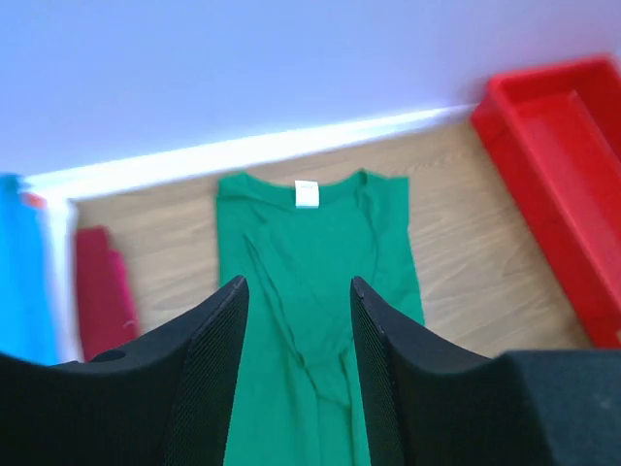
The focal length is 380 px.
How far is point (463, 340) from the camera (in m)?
0.48
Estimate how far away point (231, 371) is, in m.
0.12
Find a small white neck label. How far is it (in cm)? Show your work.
Location: (307, 189)
Edge pixels: (307, 181), (307, 207)
Apparent span = 207 - 181 = 26 px
Real span ≈ 3.4 cm
Distance = focal length * real span / apparent span = 380 * 3.4 / 26 = 49.7 cm
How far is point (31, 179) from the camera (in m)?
0.41
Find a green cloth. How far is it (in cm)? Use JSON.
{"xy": [298, 416], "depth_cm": 39.7}
